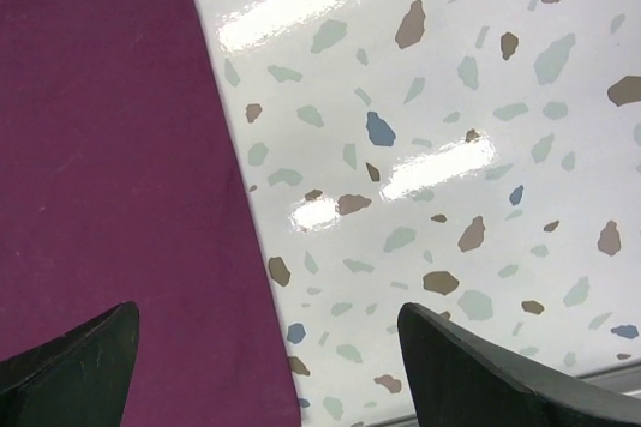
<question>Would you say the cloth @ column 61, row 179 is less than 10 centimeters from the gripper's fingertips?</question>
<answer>no</answer>
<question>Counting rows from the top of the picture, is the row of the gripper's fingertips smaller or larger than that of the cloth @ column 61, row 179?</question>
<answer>larger</answer>
